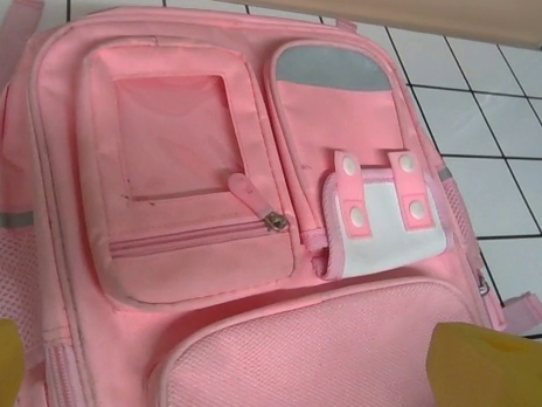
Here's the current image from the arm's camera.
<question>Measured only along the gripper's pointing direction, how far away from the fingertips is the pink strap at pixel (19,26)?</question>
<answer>37.3 cm or so.</answer>
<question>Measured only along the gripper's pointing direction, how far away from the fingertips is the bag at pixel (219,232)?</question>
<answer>13.6 cm or so.</answer>
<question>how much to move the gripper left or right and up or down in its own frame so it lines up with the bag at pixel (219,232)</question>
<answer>To line the gripper up with the bag at pixel (219,232) in its own frame, it should move 0.2 cm left and 6.2 cm down.</answer>
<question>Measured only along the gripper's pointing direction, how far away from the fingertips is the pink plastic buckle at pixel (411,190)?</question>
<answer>21.2 cm or so.</answer>
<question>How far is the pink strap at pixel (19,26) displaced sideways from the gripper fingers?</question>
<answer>Close to 18.9 cm left.</answer>
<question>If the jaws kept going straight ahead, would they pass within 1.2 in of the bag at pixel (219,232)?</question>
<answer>No</answer>
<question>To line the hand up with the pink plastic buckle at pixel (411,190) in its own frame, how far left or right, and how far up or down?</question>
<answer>The gripper should go 13.1 cm right and 7.8 cm down.</answer>
